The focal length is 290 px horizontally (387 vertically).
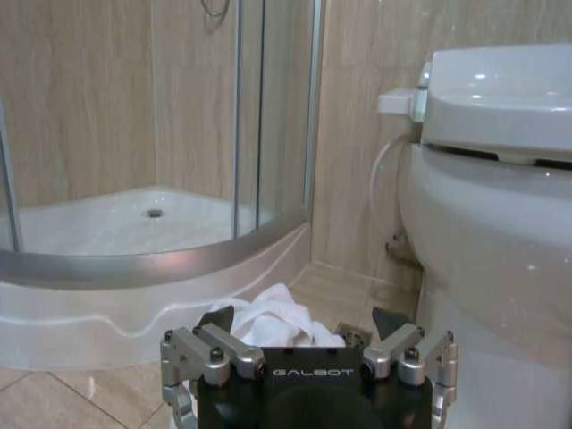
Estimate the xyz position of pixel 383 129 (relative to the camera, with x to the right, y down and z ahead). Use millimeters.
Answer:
(338, -245, 1047)

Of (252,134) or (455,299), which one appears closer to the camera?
(455,299)

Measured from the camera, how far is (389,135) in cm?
104.1

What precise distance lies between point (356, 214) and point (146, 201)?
0.97m

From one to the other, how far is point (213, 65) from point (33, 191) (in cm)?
77.5

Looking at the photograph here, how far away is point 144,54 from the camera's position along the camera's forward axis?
139.2 centimetres

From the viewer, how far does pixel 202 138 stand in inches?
53.47

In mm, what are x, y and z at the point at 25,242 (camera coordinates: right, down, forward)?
(-607, 40, 658)

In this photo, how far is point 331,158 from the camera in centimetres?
113.9

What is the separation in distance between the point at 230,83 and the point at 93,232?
0.69 m

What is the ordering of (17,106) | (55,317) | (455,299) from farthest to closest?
(17,106) → (55,317) → (455,299)

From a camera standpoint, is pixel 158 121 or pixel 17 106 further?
pixel 158 121

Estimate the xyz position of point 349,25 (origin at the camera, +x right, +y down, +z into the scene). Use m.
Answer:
(0.217, -0.529, 1.050)

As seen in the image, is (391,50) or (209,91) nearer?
(391,50)

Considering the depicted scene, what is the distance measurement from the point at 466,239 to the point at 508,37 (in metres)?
0.75

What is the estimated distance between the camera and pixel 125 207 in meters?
1.28

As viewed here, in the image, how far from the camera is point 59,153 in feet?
3.63

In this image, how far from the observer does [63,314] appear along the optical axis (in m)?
0.62

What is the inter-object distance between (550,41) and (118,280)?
1229 mm

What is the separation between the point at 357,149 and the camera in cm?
109.3

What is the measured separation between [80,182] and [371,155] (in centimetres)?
117.8

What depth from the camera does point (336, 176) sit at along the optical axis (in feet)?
3.74

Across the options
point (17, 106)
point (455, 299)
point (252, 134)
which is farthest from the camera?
point (17, 106)
